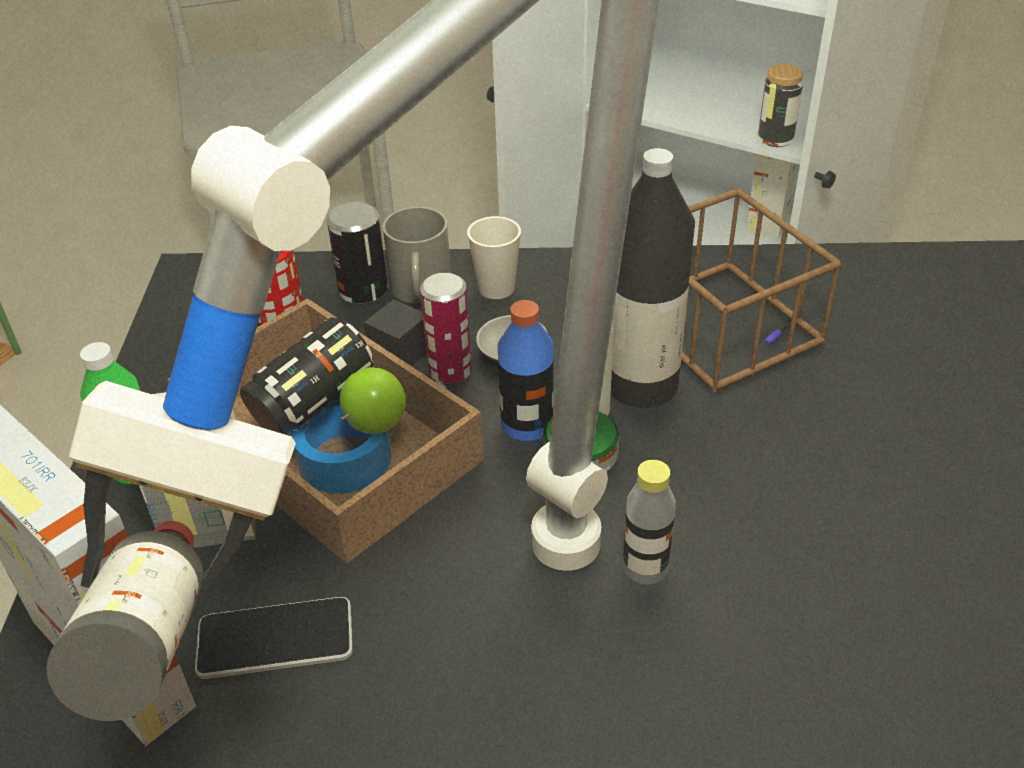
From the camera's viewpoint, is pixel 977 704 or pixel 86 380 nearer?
pixel 977 704

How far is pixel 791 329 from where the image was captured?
51.77 inches

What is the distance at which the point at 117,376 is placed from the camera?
1.14m

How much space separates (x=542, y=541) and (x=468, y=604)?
0.316ft

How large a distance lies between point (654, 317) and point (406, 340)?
0.31 metres

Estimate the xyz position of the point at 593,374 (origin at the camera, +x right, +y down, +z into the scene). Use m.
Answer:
(0.072, -0.008, 0.973)

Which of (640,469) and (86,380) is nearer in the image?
(640,469)

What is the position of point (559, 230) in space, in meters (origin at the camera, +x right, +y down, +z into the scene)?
(0.098, -0.316, 2.256)

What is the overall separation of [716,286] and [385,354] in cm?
47.4

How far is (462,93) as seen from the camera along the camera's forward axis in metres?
3.39

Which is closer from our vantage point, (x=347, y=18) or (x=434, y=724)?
(x=434, y=724)

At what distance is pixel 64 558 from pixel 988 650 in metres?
0.82

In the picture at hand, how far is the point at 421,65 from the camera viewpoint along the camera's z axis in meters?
0.65

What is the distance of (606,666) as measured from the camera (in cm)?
103.0

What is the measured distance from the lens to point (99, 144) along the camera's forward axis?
10.551 ft

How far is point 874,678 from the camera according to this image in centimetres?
101.3

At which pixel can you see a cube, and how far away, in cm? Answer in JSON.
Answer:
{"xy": [398, 331], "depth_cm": 131.9}

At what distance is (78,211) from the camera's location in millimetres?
2950
